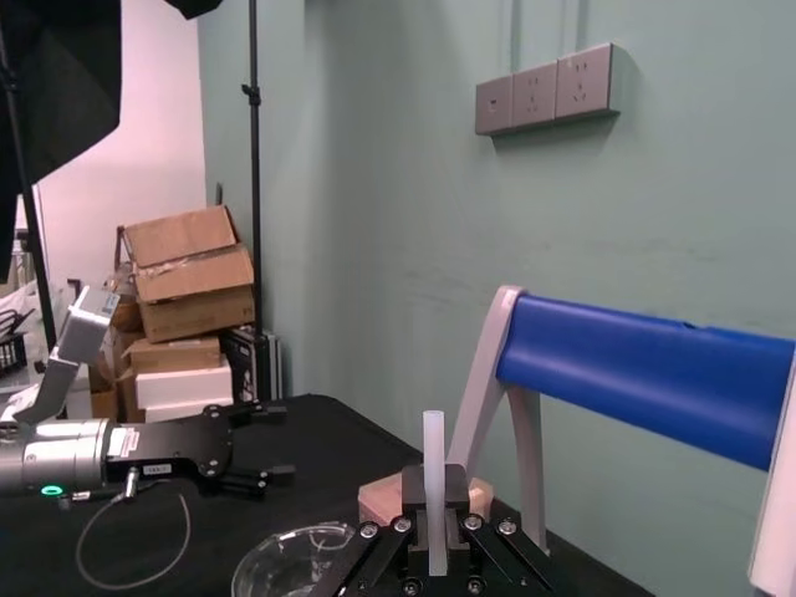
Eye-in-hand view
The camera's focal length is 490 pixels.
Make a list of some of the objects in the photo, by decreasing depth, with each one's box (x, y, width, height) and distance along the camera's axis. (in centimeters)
- cardboard box: [91, 388, 28, 34], 202.6 cm
- cardboard box: [123, 206, 131, 136], 170.8 cm
- cardboard box: [116, 369, 30, 54], 165.8 cm
- white box: [136, 359, 97, 51], 163.7 cm
- cardboard box: [124, 337, 97, 37], 162.8 cm
- white box: [144, 396, 90, 27], 161.2 cm
- black softbox light: [0, 0, 221, 281], 108.6 cm
- wall power socket: [475, 76, 37, 60], 82.6 cm
- wall power socket: [511, 62, 46, 67], 75.8 cm
- wall power socket: [556, 44, 65, 75], 68.5 cm
- clear glass beaker: [231, 522, 123, 75], 32.0 cm

